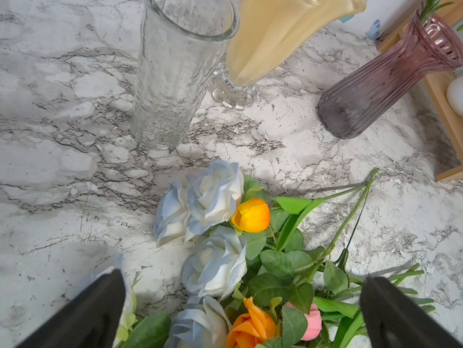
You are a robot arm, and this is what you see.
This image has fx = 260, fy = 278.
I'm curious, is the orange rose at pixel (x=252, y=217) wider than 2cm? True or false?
true

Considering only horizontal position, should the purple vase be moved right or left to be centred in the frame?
left

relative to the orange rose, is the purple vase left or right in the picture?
right

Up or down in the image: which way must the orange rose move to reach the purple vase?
up

